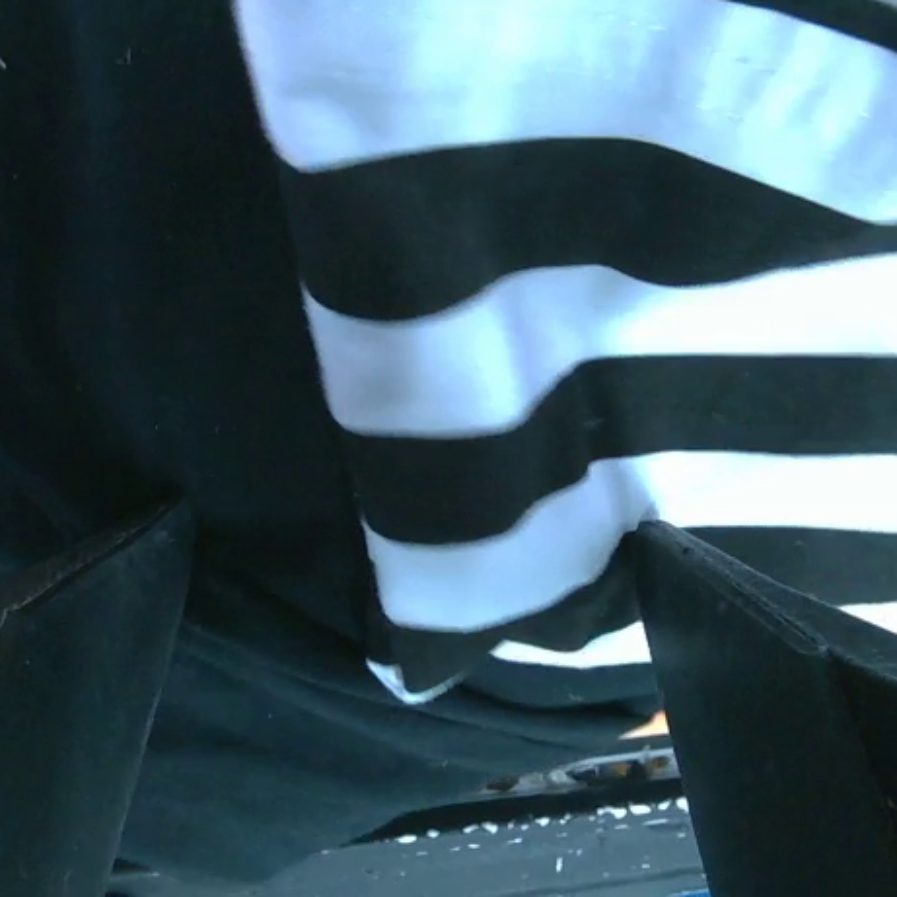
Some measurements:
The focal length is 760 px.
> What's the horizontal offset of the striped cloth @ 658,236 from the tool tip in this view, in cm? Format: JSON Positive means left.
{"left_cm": -4}
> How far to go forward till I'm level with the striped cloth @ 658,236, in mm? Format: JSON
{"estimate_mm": 12}
